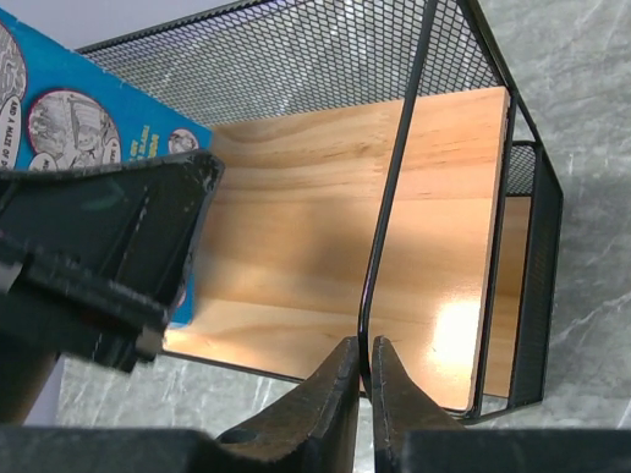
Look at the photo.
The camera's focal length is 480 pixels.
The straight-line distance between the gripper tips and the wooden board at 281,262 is 13.7 cm.
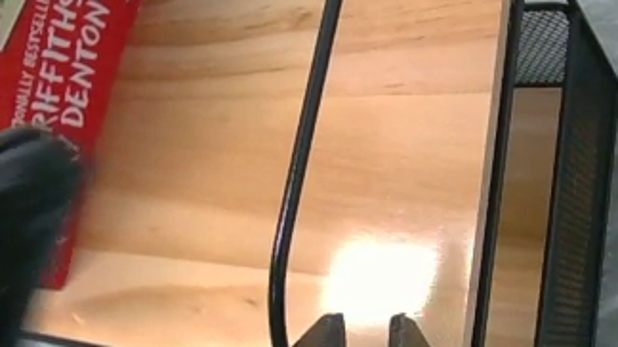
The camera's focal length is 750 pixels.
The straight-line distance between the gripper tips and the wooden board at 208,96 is 15.9 cm.
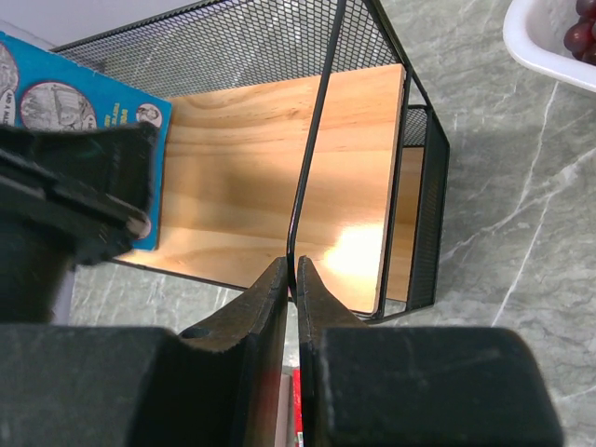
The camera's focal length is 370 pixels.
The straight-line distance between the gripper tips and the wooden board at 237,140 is 15.9 cm.
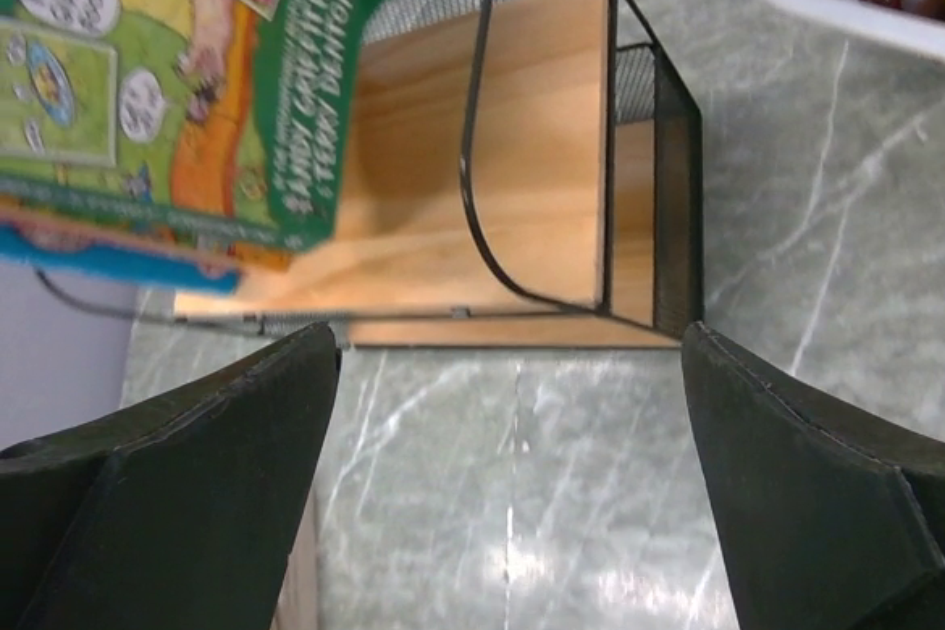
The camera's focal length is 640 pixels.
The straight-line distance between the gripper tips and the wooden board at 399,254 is 17.2 cm.
